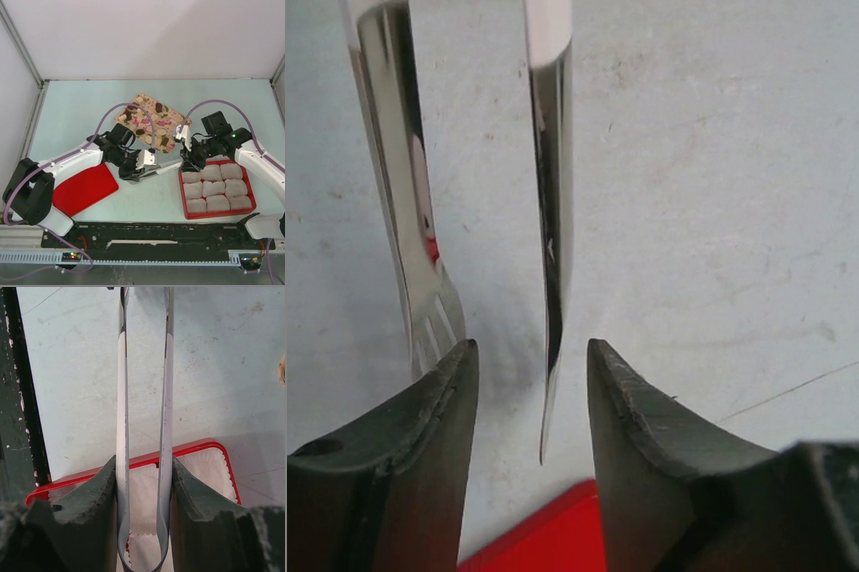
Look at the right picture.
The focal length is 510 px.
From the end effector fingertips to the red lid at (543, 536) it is 11.7 cm.
